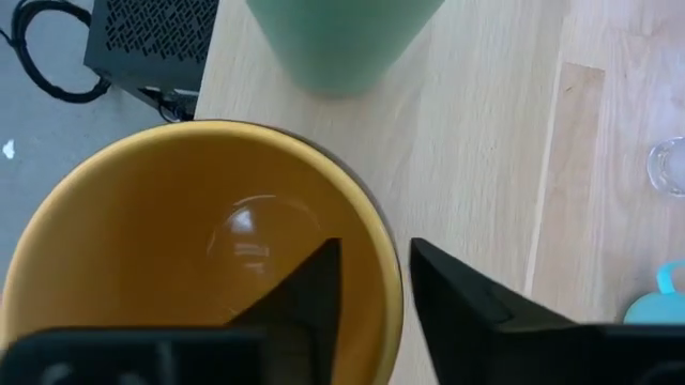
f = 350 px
Q: Is pulling the green cup at <338, 39> to the left in the photo a way to move it away from the light blue mug at <657, 308>?
A: no
B: yes
A: B
Q: In a depth visualization where nearer surfaces are drawn brighter, which would appear darker, the light blue mug at <657, 308> or the green cup at <338, 39>?
A: the green cup
B: the light blue mug
A: B
Q: Is the right half of the image free of the light blue mug at <657, 308>?
A: yes
B: no
A: B
